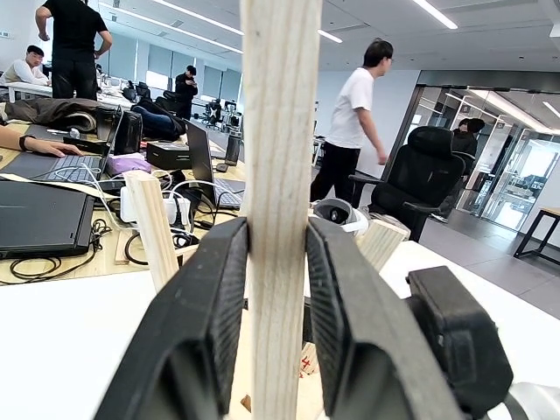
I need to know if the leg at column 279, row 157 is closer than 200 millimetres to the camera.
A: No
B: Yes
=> B
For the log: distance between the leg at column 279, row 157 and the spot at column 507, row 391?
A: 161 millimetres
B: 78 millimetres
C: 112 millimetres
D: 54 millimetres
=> C
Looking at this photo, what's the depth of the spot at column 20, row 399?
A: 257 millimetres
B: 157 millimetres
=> A
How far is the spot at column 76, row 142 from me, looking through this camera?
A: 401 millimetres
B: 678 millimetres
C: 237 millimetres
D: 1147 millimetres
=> D
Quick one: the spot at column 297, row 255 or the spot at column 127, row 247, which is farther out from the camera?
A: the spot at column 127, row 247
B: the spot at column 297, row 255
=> A
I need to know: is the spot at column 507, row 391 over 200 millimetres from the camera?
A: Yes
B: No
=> B
